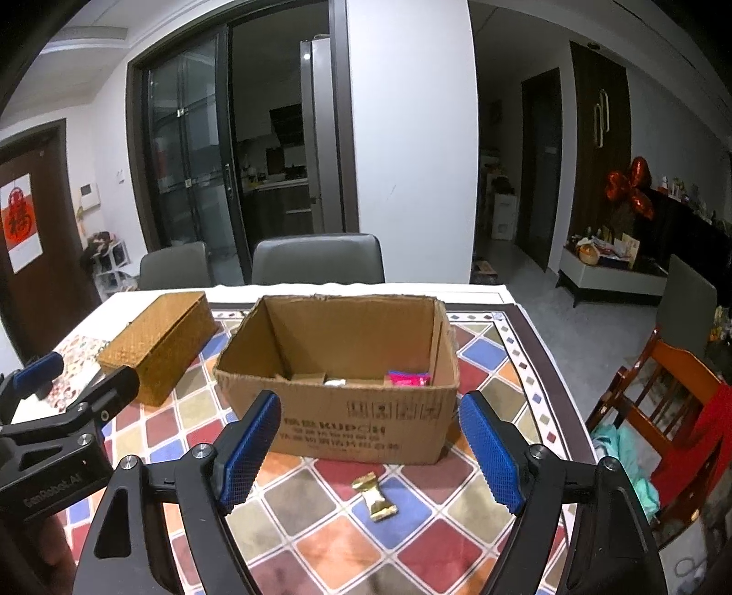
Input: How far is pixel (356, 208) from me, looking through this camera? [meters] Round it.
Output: 1.34m.
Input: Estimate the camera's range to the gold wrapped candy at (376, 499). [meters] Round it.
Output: 0.26m.
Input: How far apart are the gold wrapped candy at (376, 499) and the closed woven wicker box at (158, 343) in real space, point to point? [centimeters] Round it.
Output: 42cm.
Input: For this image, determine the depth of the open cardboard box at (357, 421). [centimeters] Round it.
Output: 25cm.
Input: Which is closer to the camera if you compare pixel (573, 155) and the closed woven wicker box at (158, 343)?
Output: The closed woven wicker box at (158, 343).
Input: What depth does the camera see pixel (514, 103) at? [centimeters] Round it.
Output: 239cm.
